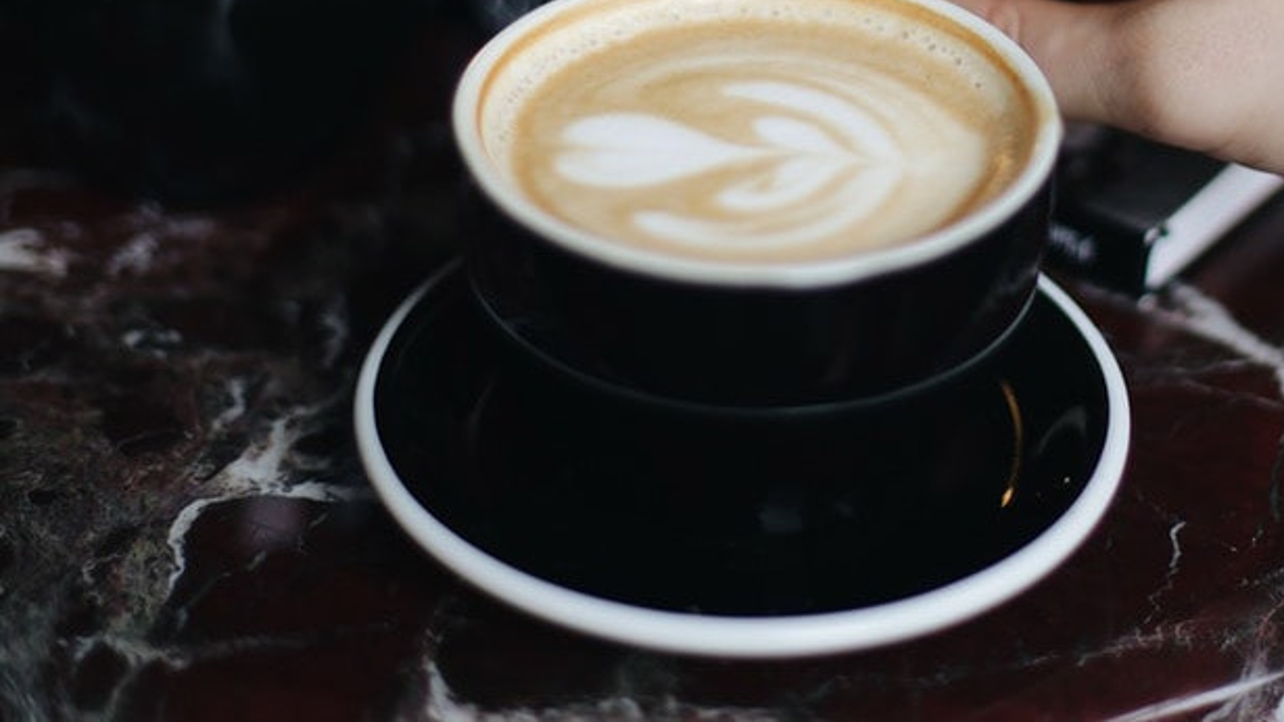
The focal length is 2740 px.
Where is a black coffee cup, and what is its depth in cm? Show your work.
Position in the image: (758, 165)
Opposite edges: (470, 178), (1047, 195)
Span in pixels = √((1047 - 470)² + (195 - 178)²) = 577 px
Physical span ≈ 9.7 cm
Depth = focal length · physical span / span in pixels = 2740 · 9.7 / 577 = 46.1 cm
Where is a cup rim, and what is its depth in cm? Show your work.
Position in the image: (761, 272)
Opposite edges: (456, 138), (1057, 151)
Span in pixels = √((1057 - 456)² + (151 - 138)²) = 601 px
Physical span ≈ 9.5 cm
Depth = focal length · physical span / span in pixels = 2740 · 9.5 / 601 = 43.3 cm
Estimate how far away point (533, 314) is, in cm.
44.2
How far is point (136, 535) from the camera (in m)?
0.485
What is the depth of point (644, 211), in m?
0.456
